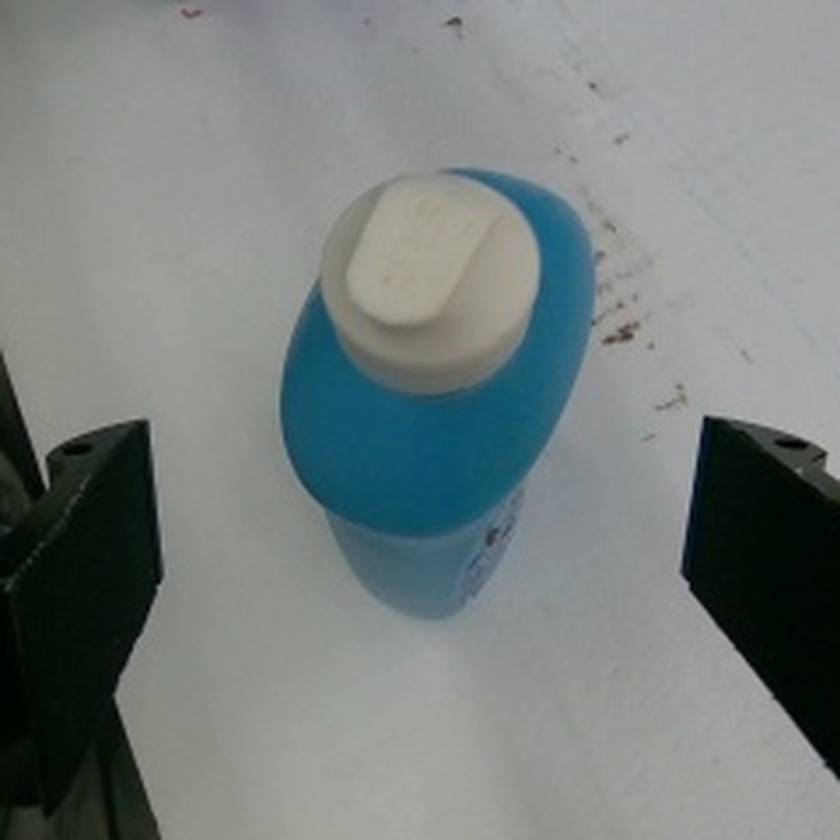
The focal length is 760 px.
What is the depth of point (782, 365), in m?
0.29
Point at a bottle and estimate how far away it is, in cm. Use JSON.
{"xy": [442, 323], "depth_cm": 10.4}
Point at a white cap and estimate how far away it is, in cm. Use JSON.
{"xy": [432, 246], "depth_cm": 10.4}
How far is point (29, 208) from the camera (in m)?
0.37
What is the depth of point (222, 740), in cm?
27.6
